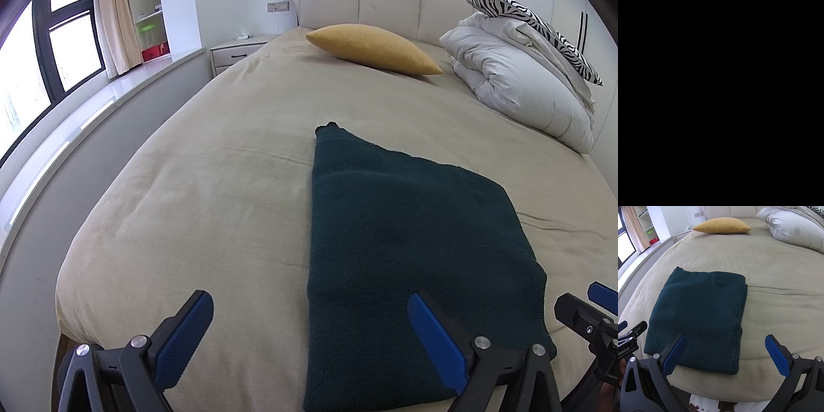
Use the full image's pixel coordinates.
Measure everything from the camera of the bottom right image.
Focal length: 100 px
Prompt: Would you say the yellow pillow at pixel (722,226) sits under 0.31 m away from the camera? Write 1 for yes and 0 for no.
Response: 0

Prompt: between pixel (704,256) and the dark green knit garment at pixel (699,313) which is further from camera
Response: Pixel (704,256).

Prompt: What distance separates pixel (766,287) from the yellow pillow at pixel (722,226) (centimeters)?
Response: ~55.9 cm.

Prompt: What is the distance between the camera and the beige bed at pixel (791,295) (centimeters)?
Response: ~21.9 cm.

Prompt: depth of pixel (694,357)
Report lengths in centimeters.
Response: ~15.6 cm.

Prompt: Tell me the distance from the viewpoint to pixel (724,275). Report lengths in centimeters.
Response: ~25.4 cm.

